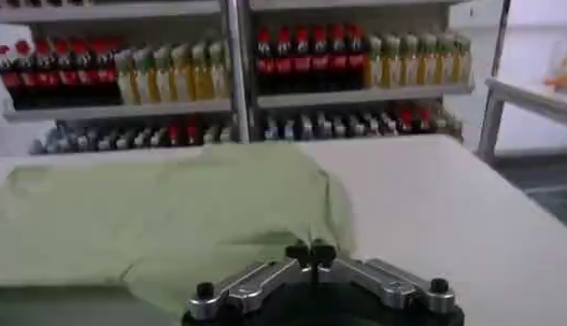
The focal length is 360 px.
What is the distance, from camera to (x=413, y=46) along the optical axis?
138.6 centimetres

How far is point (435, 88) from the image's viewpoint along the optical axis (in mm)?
1418

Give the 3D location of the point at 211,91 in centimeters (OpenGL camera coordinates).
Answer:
(-28.7, 28.3, -145.8)

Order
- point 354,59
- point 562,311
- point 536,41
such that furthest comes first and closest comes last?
point 536,41, point 354,59, point 562,311

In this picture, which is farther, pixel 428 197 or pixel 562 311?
pixel 428 197

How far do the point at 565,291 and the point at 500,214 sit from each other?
0.142 metres

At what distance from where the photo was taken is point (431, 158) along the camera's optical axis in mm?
645

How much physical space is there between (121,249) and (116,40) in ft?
4.380

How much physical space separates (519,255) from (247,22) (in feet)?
3.850

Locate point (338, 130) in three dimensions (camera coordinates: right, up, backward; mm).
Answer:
(231, 134, -1491)

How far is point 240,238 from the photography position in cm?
44.7

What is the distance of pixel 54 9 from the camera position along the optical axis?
4.376ft

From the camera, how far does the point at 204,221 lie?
491 mm

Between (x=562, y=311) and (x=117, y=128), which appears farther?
(x=117, y=128)

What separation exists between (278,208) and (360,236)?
0.127 meters

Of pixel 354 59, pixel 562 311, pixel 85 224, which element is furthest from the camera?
pixel 354 59

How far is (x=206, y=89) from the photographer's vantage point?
1.457 meters

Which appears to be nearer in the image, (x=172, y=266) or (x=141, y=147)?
(x=172, y=266)

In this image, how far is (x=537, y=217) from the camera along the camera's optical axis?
449 mm

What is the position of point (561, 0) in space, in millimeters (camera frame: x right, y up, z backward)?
(1511, 884, -1876)

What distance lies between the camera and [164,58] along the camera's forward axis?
1.425 meters

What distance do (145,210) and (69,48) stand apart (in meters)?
1.196

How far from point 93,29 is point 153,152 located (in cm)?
118.0
